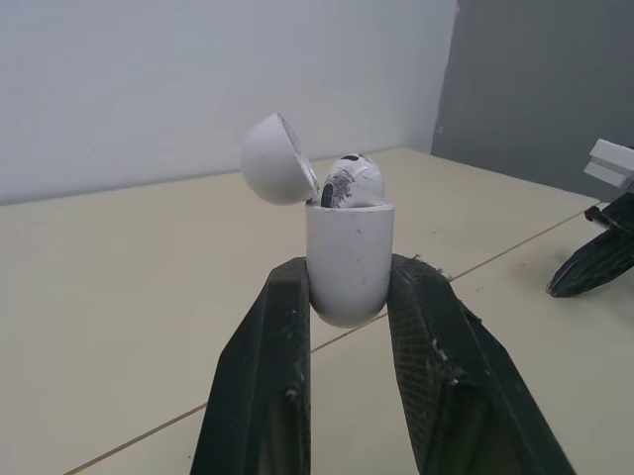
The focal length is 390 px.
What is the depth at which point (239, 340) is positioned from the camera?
66mm

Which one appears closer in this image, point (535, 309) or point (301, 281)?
point (301, 281)

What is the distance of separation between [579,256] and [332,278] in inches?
12.12

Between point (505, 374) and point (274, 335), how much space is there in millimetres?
38

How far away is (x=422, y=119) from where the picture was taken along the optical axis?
0.840m

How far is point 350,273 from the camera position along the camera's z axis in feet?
0.264

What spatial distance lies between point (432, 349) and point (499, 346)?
0.012 metres

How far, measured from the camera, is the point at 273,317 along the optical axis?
0.068 metres

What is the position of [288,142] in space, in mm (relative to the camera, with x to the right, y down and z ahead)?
(-6, -20, 81)

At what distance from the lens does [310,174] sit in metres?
0.086

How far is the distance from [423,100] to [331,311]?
83.2 cm

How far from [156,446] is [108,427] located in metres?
0.029

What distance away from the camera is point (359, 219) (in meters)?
0.079

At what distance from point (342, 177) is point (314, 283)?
0.024 meters

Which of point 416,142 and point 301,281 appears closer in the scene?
point 301,281

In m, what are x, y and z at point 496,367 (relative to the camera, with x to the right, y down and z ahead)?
(0.029, 0.021, 0.062)

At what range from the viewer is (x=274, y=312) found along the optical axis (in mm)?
69

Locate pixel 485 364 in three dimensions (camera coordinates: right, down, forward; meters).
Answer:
(0.027, 0.020, 0.061)

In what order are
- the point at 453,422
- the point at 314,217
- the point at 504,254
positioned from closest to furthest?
the point at 453,422, the point at 314,217, the point at 504,254

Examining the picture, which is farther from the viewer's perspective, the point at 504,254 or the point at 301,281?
the point at 504,254

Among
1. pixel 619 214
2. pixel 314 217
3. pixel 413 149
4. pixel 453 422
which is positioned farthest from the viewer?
pixel 413 149

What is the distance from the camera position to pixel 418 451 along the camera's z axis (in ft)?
0.233

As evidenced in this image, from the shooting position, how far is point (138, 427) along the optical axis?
19.7cm
